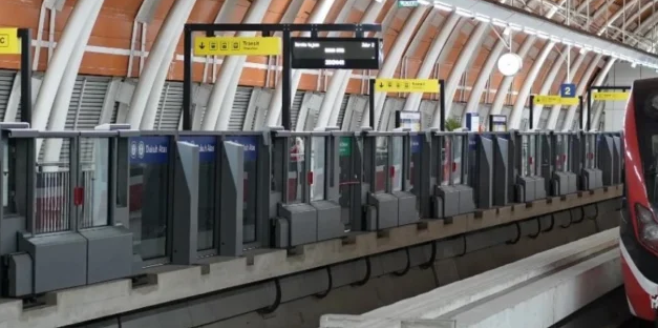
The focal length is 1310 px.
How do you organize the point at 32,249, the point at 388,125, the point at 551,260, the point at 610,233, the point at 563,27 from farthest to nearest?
the point at 388,125, the point at 563,27, the point at 610,233, the point at 551,260, the point at 32,249

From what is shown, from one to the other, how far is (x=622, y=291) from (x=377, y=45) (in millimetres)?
6912

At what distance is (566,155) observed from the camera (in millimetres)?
27230

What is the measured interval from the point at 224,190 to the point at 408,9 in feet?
91.5

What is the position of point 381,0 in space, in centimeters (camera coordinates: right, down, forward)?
(98, -305, 2451)

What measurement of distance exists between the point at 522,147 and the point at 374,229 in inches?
304

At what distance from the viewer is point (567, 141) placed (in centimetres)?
2773

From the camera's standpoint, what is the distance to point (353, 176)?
16.6 metres

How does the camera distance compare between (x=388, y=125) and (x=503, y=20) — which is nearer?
(x=503, y=20)

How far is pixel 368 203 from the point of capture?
55.3 feet

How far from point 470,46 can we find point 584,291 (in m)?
33.2

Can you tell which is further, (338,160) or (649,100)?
(338,160)

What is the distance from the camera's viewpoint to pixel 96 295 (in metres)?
10.7

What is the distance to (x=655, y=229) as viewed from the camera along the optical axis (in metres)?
11.4

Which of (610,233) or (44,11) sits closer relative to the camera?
(610,233)

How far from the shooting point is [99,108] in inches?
1089

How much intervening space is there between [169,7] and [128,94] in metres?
2.42

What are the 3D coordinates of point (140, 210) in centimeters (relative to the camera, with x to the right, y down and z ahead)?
(-170, 42, 1193)

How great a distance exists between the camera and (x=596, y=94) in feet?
125

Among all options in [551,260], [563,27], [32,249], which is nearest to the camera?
[32,249]

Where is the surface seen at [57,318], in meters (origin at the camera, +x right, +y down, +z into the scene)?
(-2.07, 1.17, 10.13)

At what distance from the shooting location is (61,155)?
10.7m

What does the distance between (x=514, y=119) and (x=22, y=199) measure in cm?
4339
